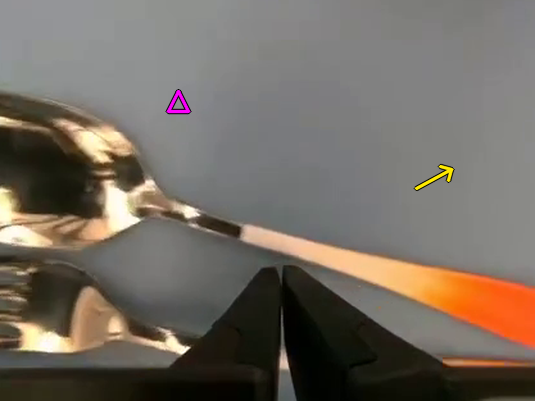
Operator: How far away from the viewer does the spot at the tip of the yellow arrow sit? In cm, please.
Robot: It's 11.5 centimeters away.
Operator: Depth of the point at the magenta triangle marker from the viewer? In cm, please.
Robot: The point at the magenta triangle marker sits about 10.7 centimeters away.
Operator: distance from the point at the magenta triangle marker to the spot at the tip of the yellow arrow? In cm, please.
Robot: Best guess: 7.5 centimeters.
